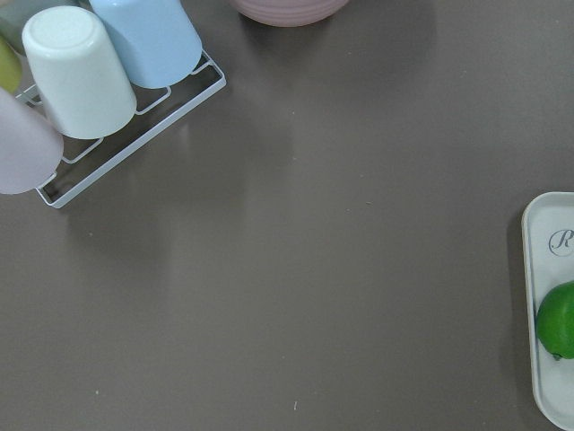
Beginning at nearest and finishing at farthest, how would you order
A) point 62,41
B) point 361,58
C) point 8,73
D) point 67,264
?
point 62,41 → point 8,73 → point 67,264 → point 361,58

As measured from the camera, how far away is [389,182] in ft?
1.421

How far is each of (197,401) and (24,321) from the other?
19.0cm

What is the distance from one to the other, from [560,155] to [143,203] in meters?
0.437

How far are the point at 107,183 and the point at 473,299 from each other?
390mm

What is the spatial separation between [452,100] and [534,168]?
110 mm

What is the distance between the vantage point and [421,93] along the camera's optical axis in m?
0.454

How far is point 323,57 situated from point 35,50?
0.286 metres

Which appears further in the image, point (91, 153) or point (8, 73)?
point (91, 153)

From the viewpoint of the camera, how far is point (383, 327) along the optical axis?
0.401m

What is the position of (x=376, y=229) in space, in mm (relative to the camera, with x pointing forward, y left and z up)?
(422, -90, -12)

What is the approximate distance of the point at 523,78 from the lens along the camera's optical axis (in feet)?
1.494

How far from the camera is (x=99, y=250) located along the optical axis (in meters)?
0.425

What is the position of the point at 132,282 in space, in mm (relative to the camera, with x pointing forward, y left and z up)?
(417, 155, -64)

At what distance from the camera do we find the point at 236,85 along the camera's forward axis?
1.517 ft

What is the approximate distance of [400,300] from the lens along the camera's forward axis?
0.406 metres

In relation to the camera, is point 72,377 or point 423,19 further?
point 423,19

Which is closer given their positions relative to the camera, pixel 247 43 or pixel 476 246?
pixel 476 246

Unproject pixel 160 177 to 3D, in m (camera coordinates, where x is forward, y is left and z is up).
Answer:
(0.441, 0.134, 0.043)

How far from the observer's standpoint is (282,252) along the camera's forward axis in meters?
0.420

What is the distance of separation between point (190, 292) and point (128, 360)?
0.086m

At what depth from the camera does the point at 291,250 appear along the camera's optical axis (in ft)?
1.377

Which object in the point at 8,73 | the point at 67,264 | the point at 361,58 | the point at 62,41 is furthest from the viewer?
the point at 361,58
